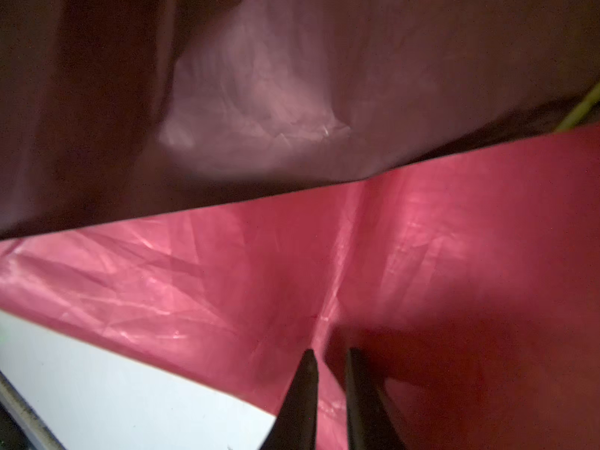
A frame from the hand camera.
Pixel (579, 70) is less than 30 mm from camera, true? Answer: No
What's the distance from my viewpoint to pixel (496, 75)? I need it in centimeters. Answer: 7.2
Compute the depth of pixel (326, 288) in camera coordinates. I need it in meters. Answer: 0.105
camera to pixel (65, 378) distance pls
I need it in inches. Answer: 7.4
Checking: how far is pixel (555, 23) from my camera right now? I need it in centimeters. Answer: 6.4
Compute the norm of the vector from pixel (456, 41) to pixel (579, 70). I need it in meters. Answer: 0.036
